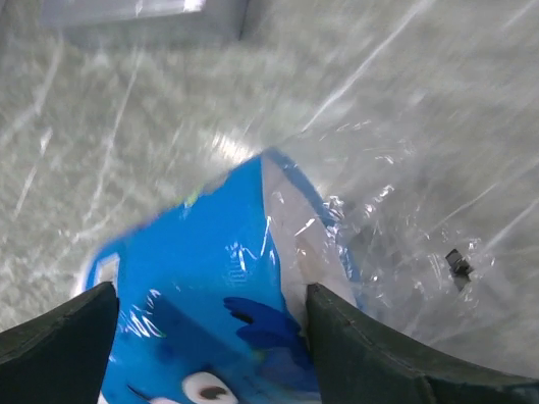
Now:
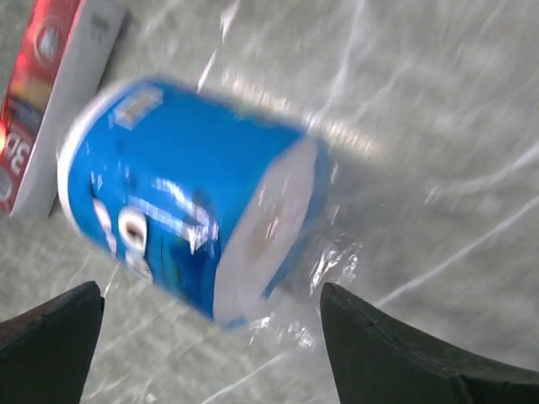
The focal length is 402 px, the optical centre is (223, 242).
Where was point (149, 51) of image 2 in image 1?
[1, 158]
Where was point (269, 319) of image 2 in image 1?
hidden
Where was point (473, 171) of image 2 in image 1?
hidden
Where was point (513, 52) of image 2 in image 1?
[181, 189]
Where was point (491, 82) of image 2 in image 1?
[171, 207]
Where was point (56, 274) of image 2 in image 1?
out of view
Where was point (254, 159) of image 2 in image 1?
moved
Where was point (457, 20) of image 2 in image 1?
[156, 163]
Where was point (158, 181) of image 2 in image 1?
moved
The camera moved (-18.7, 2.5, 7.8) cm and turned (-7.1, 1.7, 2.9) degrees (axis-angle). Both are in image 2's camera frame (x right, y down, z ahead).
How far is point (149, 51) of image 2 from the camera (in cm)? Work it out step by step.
Match in image 1: (1, 158)
Lens distortion: small
Corrected for the turn = (1, 158) rotated by (7.1, -1.7, -2.9) degrees = (-28, 115)
Disparity in x = -28 - 149 = -177 px
Pixels from centre = -28 - 223 = -251 px
Depth = (focal length · move right - pixels from centre · move ahead) / disparity = (402 · (-18.7) - (-251) · 7.8) / (-177) = (-7517.4 - (-1957.8)) / (-177) = -5559.6 / (-177) = 31.4 cm
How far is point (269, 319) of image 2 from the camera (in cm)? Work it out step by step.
Match in image 1: hidden, so can't triangulate
Estimated depth ≈ 27.4 cm
